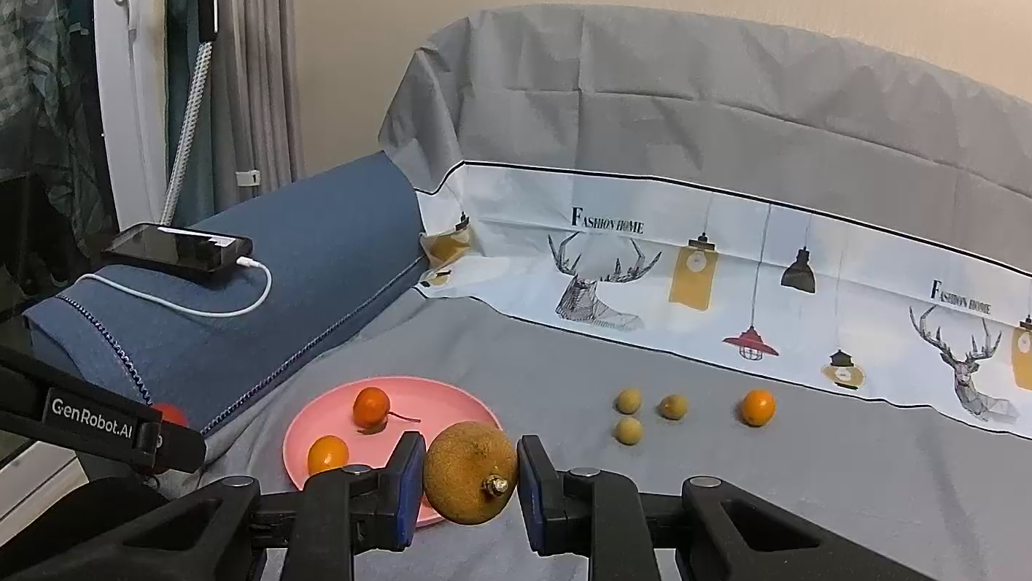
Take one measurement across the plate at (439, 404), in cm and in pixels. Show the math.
Real size ≈ 19.0 cm
Edge pixels: (282, 446), (474, 397)
Size in pixels = sqrt((474 - 282)^2 + (446 - 397)^2) = 198 px
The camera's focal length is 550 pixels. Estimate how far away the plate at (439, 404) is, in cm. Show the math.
Depth = focal length * real size / size in pixels = 550 * 19.0 / 198 = 52.8 cm
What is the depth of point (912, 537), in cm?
35.6
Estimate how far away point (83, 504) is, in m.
0.325
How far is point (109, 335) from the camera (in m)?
0.374
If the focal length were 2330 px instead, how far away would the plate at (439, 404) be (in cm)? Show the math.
Depth = focal length * real size / size in pixels = 2330 * 19.0 / 198 = 223.6 cm
